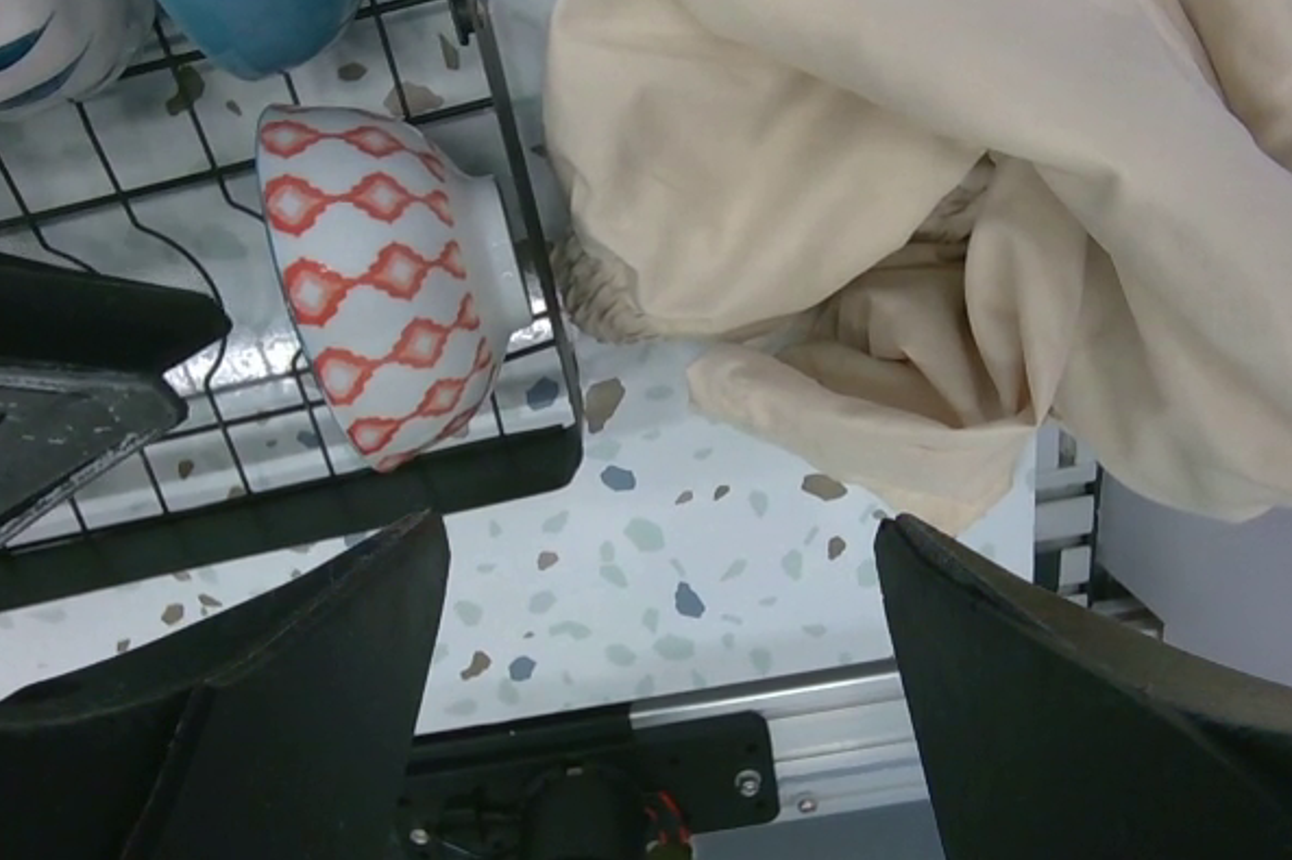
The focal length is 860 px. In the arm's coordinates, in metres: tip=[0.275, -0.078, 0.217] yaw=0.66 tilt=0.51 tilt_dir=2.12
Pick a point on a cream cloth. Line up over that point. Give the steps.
Cream cloth: pixel (1195, 351)
Going straight down, the gripper lands at: (635, 312)
Gap right in the picture ≈ 0.148 m
Gap up in the picture ≈ 0.007 m (measured in the arm's xy plane; from this camera angle, the point appears below the landing spot)
Picture right, in the arm's axes = (cos(yaw), sin(yaw)) = (cos(0.66), sin(0.66)) = (0.790, 0.613)
Picture up, in the arm's axes = (-sin(yaw), cos(yaw)) = (-0.613, 0.790)
Move = gap right × picture right + gap up × picture up = 0.148 × (0.790, 0.613) + 0.007 × (-0.613, 0.790) = (0.113, 0.096) m
Goal = tip + move = (0.275, -0.078) + (0.113, 0.096) = (0.388, 0.018) m
Distance to move = √(0.113² + 0.096²) = 0.148 m
Lined up before the move (within 0.02 m)? 0.148 ≥ 0.02, so no
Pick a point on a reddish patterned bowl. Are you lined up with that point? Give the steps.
Reddish patterned bowl: pixel (391, 242)
Going straight down, the gripper lands at: (635, 312)
Gap right in the picture ≈ -0.066 m
Gap up in the picture ≈ 0.034 m
Picture right, in the arm's axes = (cos(yaw), sin(yaw)) = (cos(0.66), sin(0.66)) = (0.790, 0.613)
Picture up, in the arm's axes = (-sin(yaw), cos(yaw)) = (-0.613, 0.790)
Move = gap right × picture right + gap up × picture up = -0.066 × (0.790, 0.613) + 0.034 × (-0.613, 0.790) = (-0.073, -0.014) m
Goal = tip + move = (0.275, -0.078) + (-0.073, -0.014) = (0.202, -0.092) m
Distance to move = √((-0.073)² + (-0.014)²) = 0.074 m
Lined up (within 0.02 m)? 0.074 ≥ 0.02, so no
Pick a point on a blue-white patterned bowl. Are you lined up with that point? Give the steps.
Blue-white patterned bowl: pixel (51, 18)
Going straight down, the gripper lands at: (635, 312)
Gap right in the picture ≈ -0.149 m
Gap up in the picture ≈ 0.089 m
Picture right, in the arm's axes = (cos(yaw), sin(yaw)) = (cos(0.66), sin(0.66)) = (0.790, 0.613)
Picture up, in the arm's axes = (-sin(yaw), cos(yaw)) = (-0.613, 0.790)
Move = gap right × picture right + gap up × picture up = -0.149 × (0.790, 0.613) + 0.089 × (-0.613, 0.790) = (-0.172, -0.021) m
Goal = tip + move = (0.275, -0.078) + (-0.172, -0.021) = (0.103, -0.099) m
Distance to move = √((-0.172)² + (-0.021)²) = 0.173 m
Lined up (within 0.02 m)? 0.173 ≥ 0.02, so no
